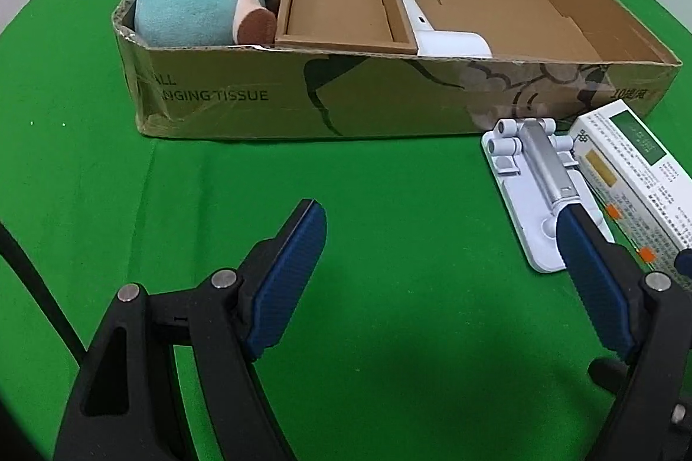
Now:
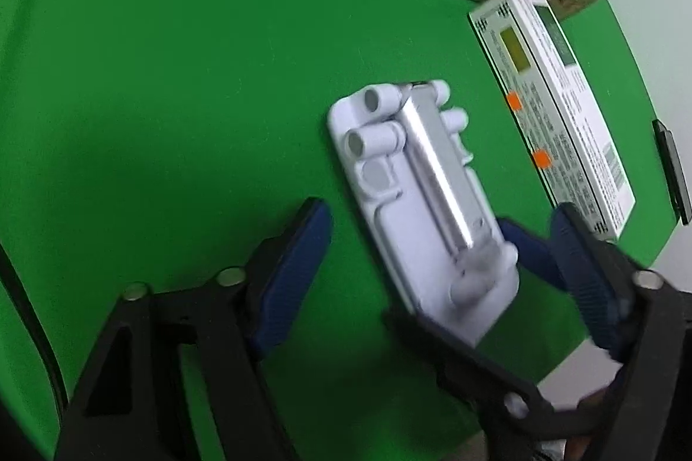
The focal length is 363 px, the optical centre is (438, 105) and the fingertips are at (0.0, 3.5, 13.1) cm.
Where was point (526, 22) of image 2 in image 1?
[604, 141]
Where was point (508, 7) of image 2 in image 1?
[585, 133]
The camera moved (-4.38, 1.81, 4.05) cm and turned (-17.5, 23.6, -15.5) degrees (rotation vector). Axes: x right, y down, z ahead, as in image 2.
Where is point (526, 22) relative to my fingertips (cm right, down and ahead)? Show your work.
Same point in image 1: (604, 141)
Lens distortion: too large to triangulate
Estimated depth: about 22.4 cm
Right of the camera: about 5.7 cm
Down from the camera: about -5.4 cm
From the fingertips = (right, down, depth) - fingertips = (5.7, -5.4, 22.4) - (0.0, 3.5, 13.1) = (5.7, -8.9, 9.3) cm
Between the fingers? no
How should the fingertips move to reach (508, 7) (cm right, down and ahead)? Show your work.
Same point in image 1: (585, 133)
Lens distortion: too large to triangulate
Estimated depth: about 22.8 cm
Right of the camera: about 4.5 cm
Down from the camera: about -6.4 cm
From the fingertips = (right, down, depth) - fingertips = (4.5, -6.4, 22.8) - (0.0, 3.5, 13.1) = (4.5, -9.9, 9.7) cm
Between the fingers? no
